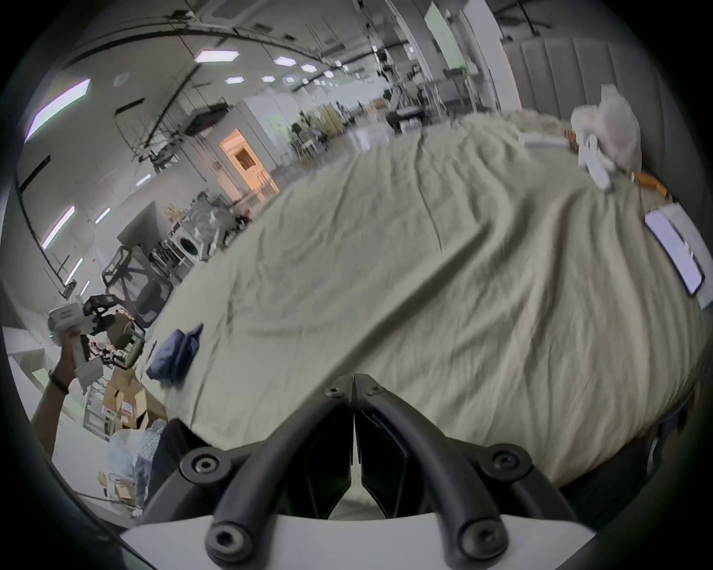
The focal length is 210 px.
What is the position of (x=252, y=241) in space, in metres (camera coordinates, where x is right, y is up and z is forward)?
(-0.362, 0.152, 0.669)

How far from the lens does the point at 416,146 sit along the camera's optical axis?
1.948 ft

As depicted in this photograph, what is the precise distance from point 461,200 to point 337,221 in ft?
0.850

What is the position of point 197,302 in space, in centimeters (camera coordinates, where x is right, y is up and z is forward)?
(-56.5, -5.9, 60.7)

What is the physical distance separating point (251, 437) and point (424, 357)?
0.237 meters

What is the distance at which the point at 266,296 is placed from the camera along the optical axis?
38.6 cm

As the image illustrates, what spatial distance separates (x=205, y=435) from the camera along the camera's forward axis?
22.7 centimetres

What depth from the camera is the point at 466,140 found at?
18.89 inches

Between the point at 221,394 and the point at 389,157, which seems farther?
the point at 389,157

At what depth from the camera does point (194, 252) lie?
2.341m

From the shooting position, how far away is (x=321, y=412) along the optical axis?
0.231 feet

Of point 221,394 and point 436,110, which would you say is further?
point 436,110

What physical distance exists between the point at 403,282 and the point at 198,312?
61.5 cm

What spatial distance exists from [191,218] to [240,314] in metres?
2.682

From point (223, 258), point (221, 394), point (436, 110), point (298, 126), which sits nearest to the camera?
point (221, 394)

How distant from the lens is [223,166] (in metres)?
5.795

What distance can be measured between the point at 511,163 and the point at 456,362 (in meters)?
0.429

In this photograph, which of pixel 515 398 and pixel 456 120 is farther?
pixel 456 120

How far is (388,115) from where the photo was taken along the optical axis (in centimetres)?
298.1

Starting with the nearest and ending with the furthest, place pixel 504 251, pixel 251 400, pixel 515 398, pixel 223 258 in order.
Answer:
pixel 515 398
pixel 504 251
pixel 251 400
pixel 223 258

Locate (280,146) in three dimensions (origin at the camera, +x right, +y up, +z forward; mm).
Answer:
(-2504, 4574, 5677)

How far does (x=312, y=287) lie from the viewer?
13.42 inches

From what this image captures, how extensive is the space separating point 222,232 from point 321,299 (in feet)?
2.810
